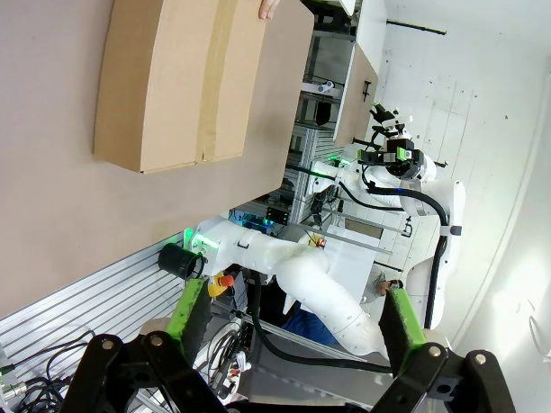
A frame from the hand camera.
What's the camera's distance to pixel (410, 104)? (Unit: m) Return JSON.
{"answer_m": 2.783}
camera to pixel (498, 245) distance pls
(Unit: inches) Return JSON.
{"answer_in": 103.2}
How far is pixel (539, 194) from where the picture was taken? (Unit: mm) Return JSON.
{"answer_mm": 2139}
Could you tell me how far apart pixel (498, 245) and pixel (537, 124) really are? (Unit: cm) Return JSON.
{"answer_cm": 122.7}
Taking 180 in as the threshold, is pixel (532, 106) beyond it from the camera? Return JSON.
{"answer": false}
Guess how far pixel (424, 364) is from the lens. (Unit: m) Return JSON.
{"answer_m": 0.084}
